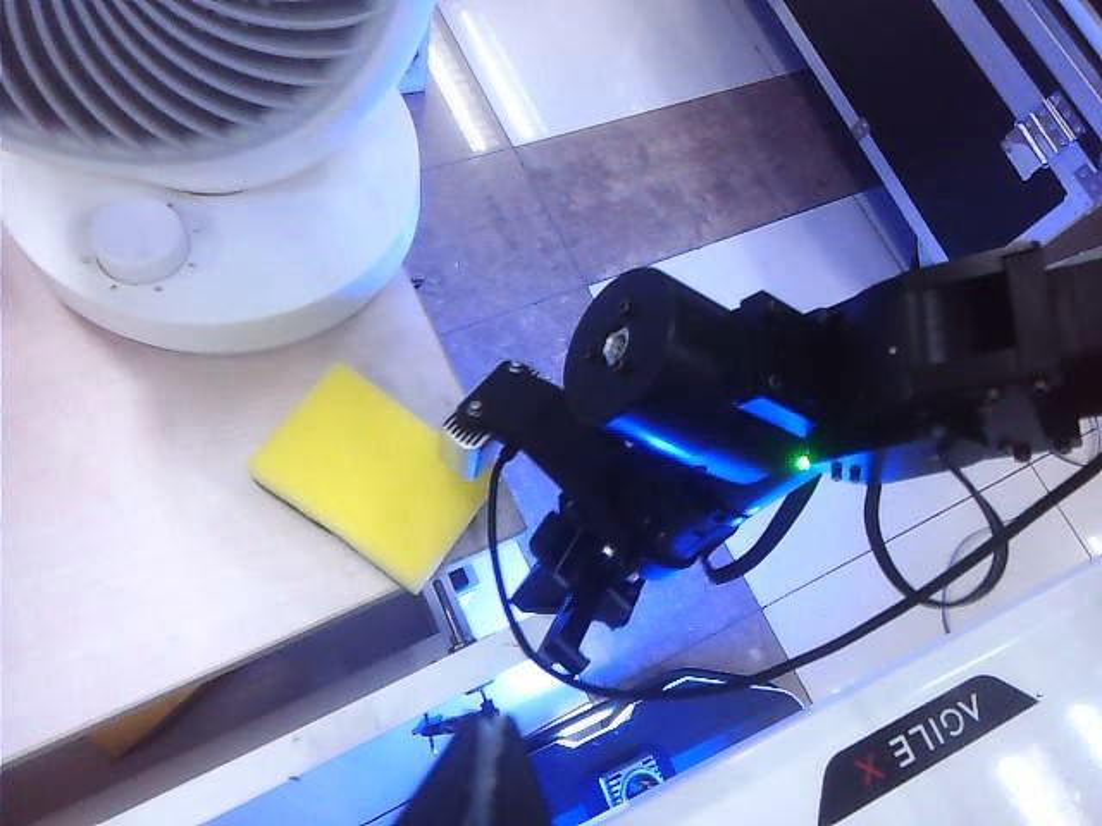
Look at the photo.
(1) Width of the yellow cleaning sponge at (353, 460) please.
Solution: Approximately 0.067 m.
